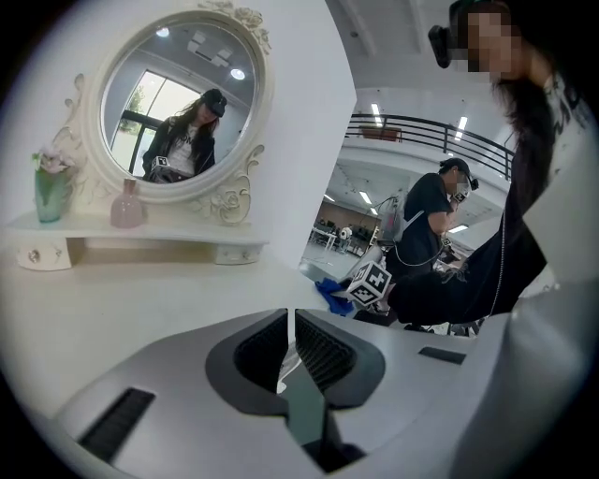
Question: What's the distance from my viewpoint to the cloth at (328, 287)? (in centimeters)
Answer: 44.8 cm or so.

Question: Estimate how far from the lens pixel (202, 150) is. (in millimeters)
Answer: Its depth is about 344 mm.

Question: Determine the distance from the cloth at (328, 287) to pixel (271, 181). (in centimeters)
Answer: Around 46.6 cm, point to point.

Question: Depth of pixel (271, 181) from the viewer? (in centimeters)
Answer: Looks like 56.2 cm.

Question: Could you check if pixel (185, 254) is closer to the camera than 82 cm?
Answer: Yes

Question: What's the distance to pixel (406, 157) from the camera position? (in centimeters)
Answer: It's 191.6 cm away.

